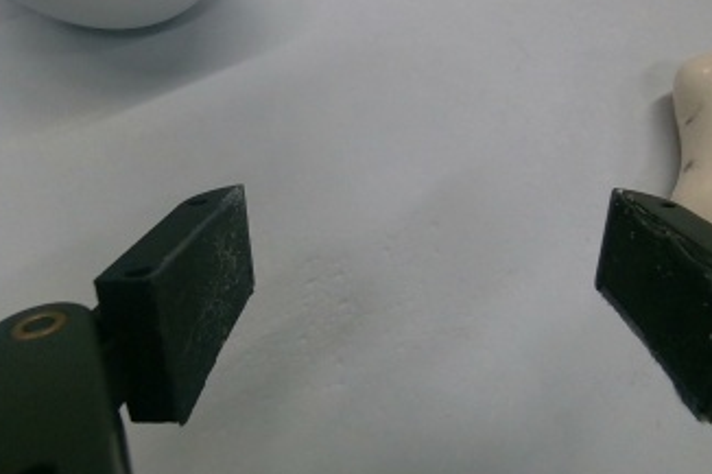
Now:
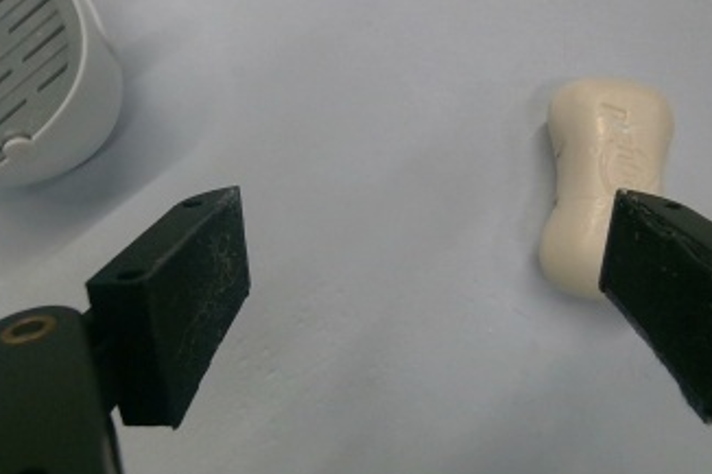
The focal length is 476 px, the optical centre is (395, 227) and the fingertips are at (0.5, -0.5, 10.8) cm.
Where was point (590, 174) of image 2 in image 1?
out of view
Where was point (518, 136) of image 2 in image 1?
[633, 106]
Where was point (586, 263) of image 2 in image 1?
out of view
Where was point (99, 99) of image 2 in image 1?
out of view
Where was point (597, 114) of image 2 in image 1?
out of view
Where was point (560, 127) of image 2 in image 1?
[694, 92]
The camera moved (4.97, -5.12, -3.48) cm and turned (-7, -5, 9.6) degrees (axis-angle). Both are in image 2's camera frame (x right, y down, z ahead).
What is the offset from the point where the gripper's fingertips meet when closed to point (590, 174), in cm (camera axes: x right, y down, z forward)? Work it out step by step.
In image 1: out of view, so can't triangulate
Depth ≈ 18.1 cm
Right of the camera = (x - centre x) · depth / focal length = (590 - 395) · 18.1 / 476 = 7.4 cm
Down from the camera = (y - centre y) · depth / focal length = (174 - 227) · 18.1 / 476 = -2.0 cm
Offset = (right, down, depth) - fingertips = (7.4, -2.0, 18.1) - (0.5, -0.5, 10.8) = (6.9, -1.5, 7.3) cm
Between the fingers? no
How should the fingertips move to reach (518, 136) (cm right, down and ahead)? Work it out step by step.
In image 1: (633, 106)
Lens distortion: small
With the camera's turn undone = (633, 106) rotated by (7, 5, -9.6) degrees = (669, -12)
Disparity in x = 669 - 518 = 151 px
Pixels from centre = 669 - 395 = 274 px
Depth = (focal length · move right - pixels from centre · move ahead) / disparity = (476 · 4.97 - 274 · (-3.48)) / 151 = (2365.72 - (-953.52)) / 151 = 3319.24 / 151 = 22.0 cm
Right of the camera = (x - centre x) · depth / focal length = (518 - 395) · 22.0 / 476 = 5.7 cm
Down from the camera = (y - centre y) · depth / focal length = (136 - 227) · 22.0 / 476 = -4.2 cm
Offset = (right, down, depth) - fingertips = (5.7, -4.2, 22.0) - (0.5, -0.5, 10.8) = (5.2, -3.7, 11.2) cm
Between the fingers? no
